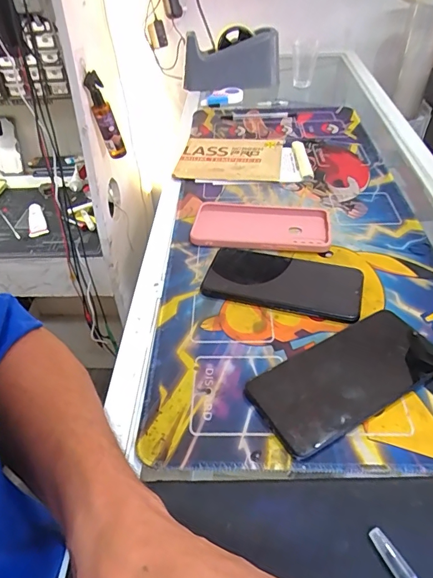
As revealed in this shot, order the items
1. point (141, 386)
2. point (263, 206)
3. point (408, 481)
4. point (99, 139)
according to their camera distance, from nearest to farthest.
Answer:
point (408, 481) → point (141, 386) → point (263, 206) → point (99, 139)

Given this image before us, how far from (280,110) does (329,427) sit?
579 mm

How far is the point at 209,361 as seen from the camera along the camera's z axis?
36.4 centimetres

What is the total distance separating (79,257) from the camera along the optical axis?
3.043 feet

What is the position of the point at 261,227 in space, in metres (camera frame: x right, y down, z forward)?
(0.054, -0.075, 0.503)

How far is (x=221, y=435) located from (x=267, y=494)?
0.173 ft

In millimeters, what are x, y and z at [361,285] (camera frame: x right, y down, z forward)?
(145, -4, 416)

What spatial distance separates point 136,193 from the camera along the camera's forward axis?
3.670ft

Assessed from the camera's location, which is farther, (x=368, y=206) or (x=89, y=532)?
(x=368, y=206)

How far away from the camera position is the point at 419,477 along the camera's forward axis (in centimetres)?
28.8

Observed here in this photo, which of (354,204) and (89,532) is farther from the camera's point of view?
(354,204)

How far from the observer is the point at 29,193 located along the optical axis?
1090 millimetres

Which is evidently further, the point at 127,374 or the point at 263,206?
the point at 263,206

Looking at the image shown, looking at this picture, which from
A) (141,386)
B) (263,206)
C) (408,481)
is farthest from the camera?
(263,206)

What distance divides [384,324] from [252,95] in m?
0.661

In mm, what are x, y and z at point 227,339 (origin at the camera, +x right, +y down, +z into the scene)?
(10, 46, 383)

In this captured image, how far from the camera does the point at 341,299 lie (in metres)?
0.401

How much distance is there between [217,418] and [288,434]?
2.23 inches

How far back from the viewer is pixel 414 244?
472mm

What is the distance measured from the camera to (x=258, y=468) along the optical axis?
0.298 m

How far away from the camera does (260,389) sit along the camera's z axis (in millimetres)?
334

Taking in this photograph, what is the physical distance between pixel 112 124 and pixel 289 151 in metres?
0.363

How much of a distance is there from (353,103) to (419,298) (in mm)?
599
